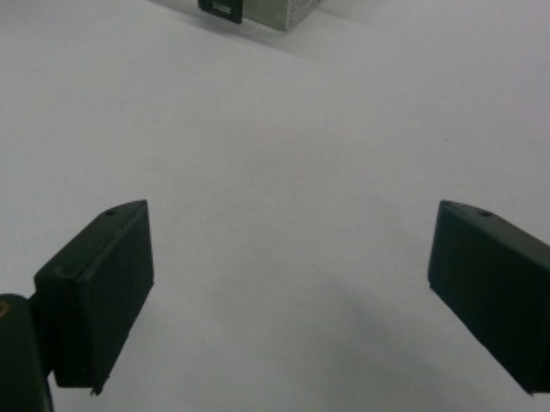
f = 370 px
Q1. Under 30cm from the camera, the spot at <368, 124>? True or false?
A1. True

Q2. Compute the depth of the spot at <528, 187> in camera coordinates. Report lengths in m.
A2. 0.165m

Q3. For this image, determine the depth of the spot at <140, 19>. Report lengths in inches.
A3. 8.3in

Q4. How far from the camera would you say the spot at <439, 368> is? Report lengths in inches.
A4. 4.8in

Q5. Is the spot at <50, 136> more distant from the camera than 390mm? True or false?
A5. False

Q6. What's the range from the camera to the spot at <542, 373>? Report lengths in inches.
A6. 2.8in

